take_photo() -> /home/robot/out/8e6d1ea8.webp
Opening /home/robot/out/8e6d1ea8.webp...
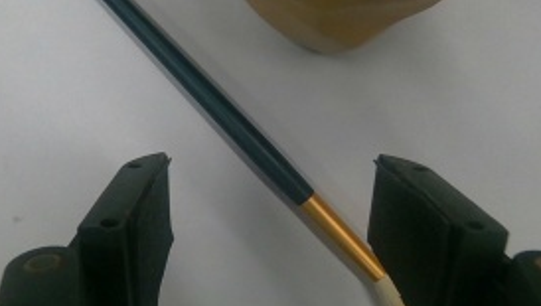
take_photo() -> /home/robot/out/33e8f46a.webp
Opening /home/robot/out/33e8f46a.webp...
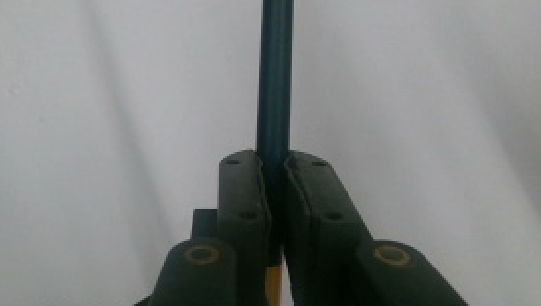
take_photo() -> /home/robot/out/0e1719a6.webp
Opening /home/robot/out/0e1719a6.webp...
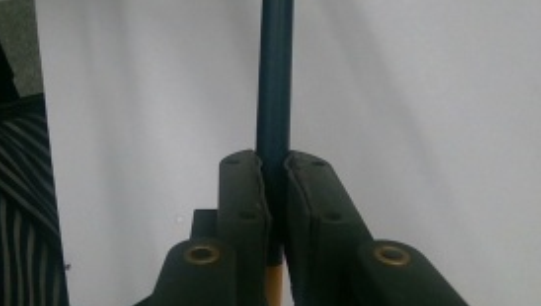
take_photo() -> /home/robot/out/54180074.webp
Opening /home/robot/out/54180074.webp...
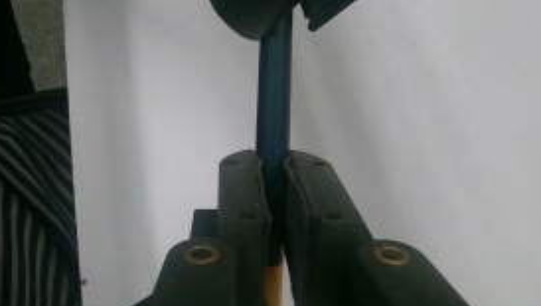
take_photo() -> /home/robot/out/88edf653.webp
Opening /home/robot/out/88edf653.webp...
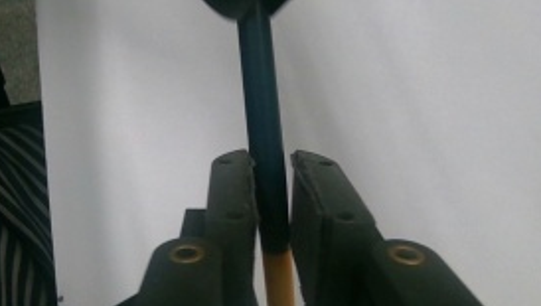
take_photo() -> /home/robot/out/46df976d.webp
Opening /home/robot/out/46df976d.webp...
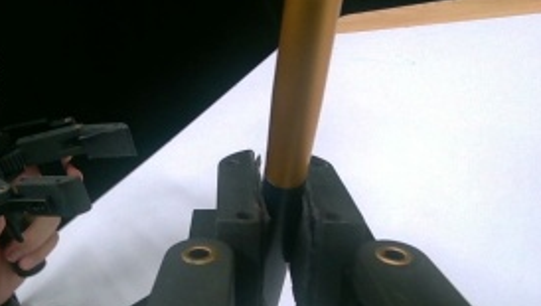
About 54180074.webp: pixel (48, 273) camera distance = 26.6cm
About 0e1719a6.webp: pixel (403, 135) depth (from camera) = 22.1cm
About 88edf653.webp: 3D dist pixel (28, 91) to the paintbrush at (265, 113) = 86.6cm
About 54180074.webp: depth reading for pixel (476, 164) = 21.9cm
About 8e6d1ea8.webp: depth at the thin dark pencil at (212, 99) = 13.3cm
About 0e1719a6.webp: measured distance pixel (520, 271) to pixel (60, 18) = 27.2cm
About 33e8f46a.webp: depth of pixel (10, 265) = 15.5cm
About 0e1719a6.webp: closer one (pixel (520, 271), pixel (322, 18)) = pixel (520, 271)
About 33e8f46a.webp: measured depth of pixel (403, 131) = 19.0cm
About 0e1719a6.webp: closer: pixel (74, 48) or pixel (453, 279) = pixel (453, 279)
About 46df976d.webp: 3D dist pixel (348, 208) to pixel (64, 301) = 36.3cm
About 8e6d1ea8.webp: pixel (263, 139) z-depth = 13.6cm
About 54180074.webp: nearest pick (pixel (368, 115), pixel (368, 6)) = pixel (368, 115)
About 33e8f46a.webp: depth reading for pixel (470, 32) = 20.6cm
